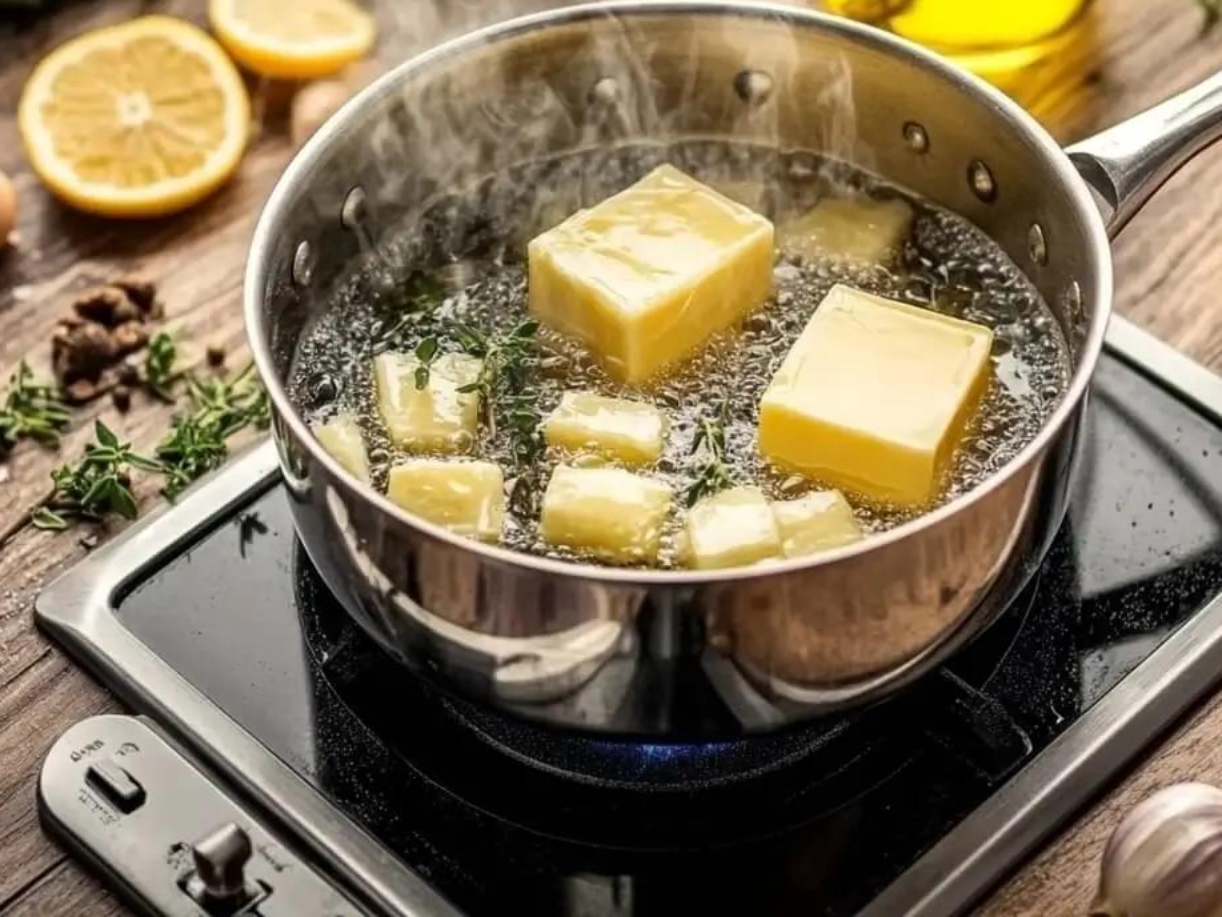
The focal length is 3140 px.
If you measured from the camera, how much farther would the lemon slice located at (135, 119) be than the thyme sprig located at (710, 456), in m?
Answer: 0.145 m
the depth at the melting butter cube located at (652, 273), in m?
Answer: 0.721 m
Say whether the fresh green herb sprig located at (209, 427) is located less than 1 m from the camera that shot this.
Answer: yes
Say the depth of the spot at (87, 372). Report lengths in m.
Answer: 0.794 m
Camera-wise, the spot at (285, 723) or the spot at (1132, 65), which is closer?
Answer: the spot at (285, 723)
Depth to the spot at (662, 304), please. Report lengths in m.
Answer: 0.713 m
